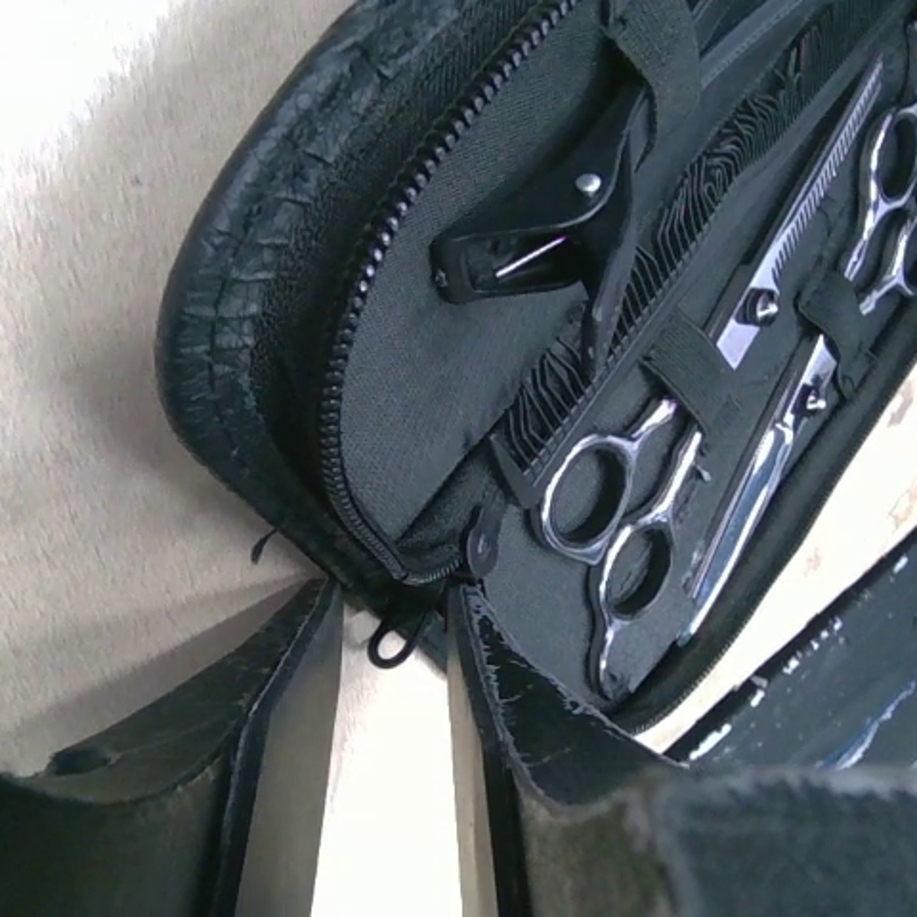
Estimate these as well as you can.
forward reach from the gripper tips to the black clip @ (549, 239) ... 3.0 centimeters
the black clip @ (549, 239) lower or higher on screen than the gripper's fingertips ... higher
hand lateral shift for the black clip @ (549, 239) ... 2.6 centimeters right
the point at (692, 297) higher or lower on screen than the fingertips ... higher
